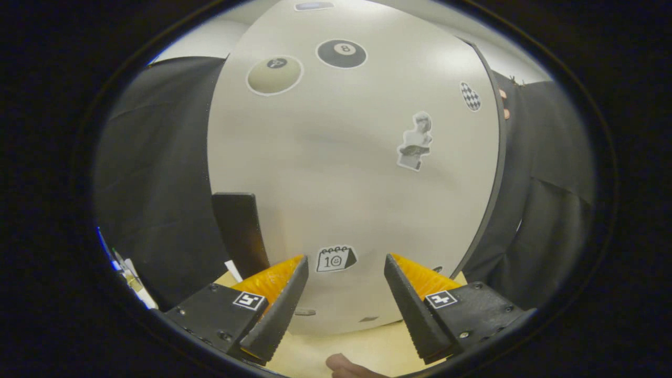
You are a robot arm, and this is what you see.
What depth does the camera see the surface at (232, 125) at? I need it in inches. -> 4.3 inches
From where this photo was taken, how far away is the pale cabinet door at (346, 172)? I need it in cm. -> 14.1 centimeters
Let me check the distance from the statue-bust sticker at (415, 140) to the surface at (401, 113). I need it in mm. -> 31 millimeters
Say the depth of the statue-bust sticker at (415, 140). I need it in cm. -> 14.0 centimeters
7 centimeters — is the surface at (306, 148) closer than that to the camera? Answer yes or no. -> no
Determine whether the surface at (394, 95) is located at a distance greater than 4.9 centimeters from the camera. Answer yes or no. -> yes
